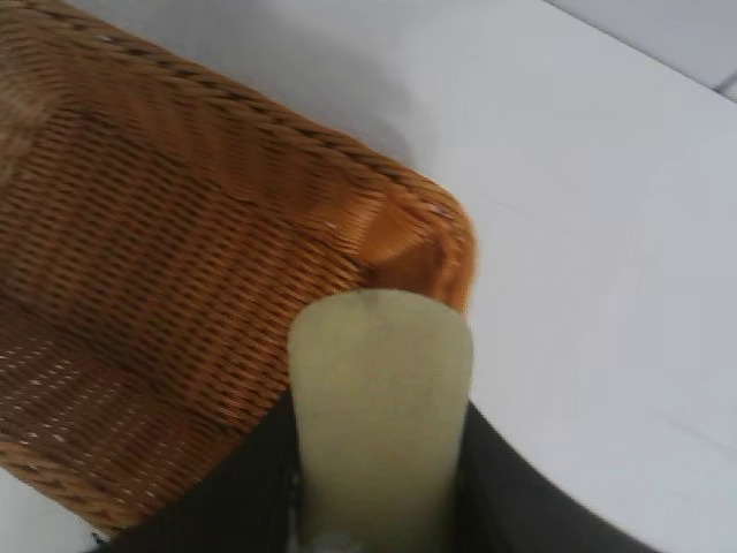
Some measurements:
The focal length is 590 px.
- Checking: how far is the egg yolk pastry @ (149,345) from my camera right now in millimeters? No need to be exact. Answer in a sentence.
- No egg yolk pastry in view, so I can't say.
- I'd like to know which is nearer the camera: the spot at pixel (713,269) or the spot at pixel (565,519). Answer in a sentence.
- In this photo, of the spot at pixel (713,269) and the spot at pixel (565,519), the one closer to the camera is the spot at pixel (565,519).
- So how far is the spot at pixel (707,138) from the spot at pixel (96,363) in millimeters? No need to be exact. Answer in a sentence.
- The vector from the spot at pixel (707,138) to the spot at pixel (96,363) has a length of 338 mm.
